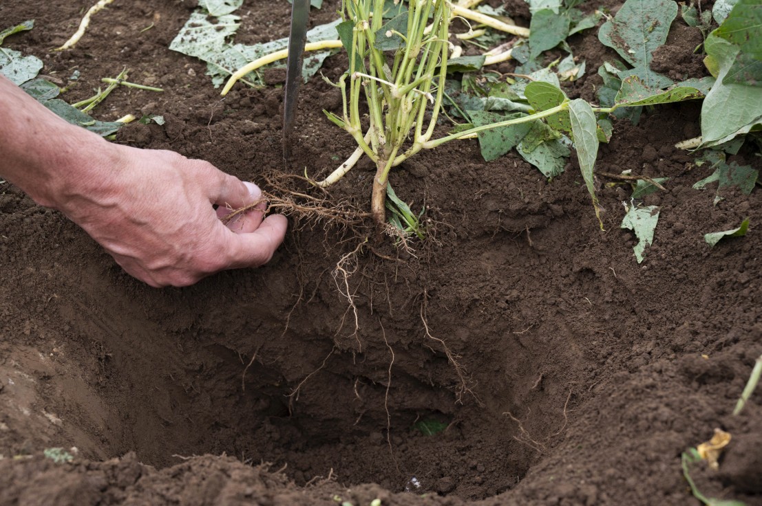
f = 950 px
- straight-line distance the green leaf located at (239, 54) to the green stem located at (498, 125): 0.203 m
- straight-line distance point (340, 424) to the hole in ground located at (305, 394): 0.032 m
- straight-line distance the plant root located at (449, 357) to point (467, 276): 0.051 m
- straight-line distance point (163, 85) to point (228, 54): 0.048 m
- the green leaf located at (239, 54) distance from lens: 0.643 m
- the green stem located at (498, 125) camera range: 0.536 m
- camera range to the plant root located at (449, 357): 0.580 m
